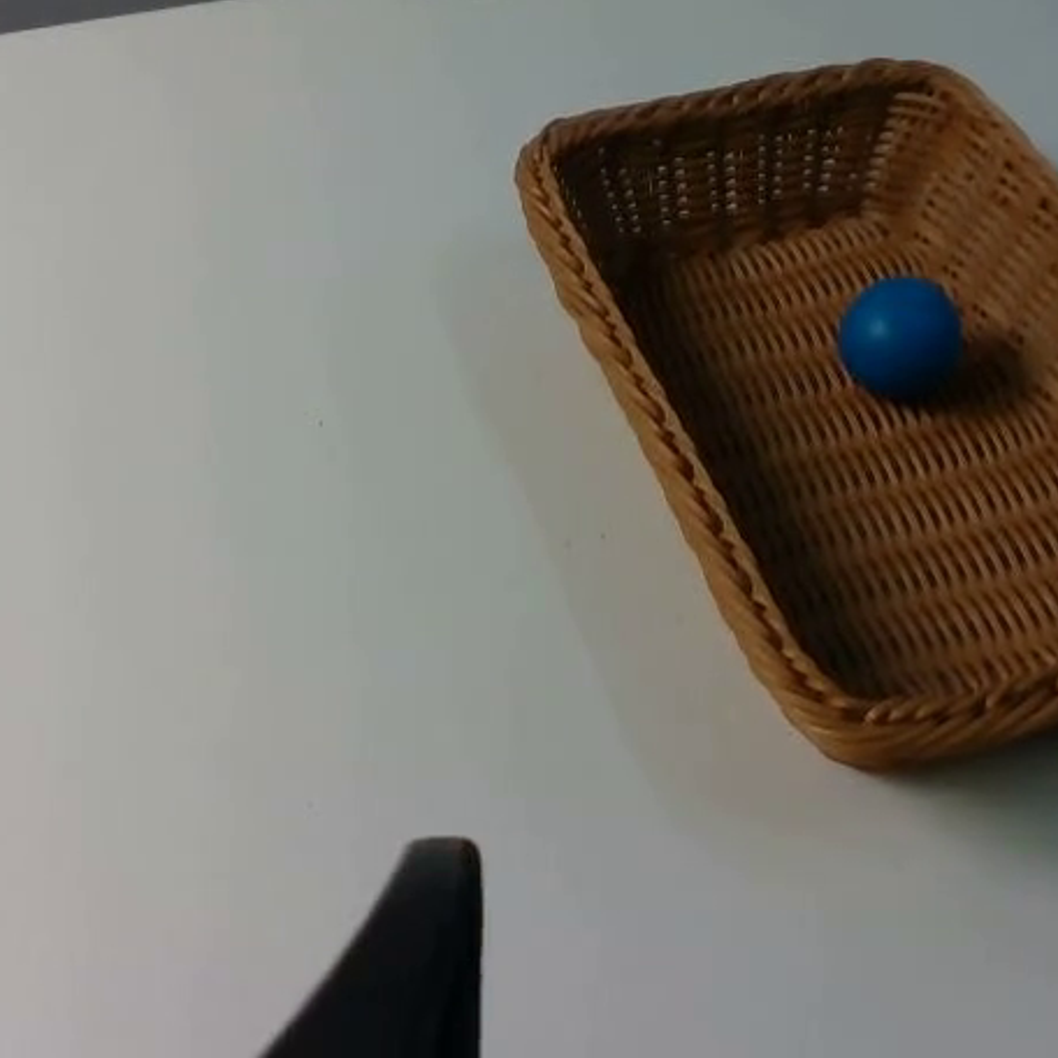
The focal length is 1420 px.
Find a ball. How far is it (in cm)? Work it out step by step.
Pixel: (899, 335)
Edges: (836, 341), (961, 341)
Apparent span = 961 - 836 = 125 px
Physical span ≈ 4.4 cm
Depth = focal length × physical span / apparent span = 1420 × 4.4 / 125 = 50.0 cm
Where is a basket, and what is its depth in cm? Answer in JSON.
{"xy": [676, 428], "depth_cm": 45.6}
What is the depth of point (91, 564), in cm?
50.2
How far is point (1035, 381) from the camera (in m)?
0.540
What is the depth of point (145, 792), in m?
0.445
